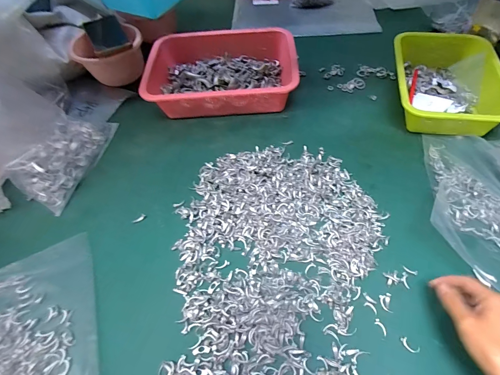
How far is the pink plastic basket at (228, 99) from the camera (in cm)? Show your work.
Opposite edges: (141, 78), (299, 68)
Physical size ≈ 33.9 cm
Apparent size = sqrt((299 - 141)^2 + (78 - 68)^2) = 158 px
Focal length ≈ 300 px
Depth = focal length * physical size / apparent size = 300 * 33.9 / 158 = 64.4 cm
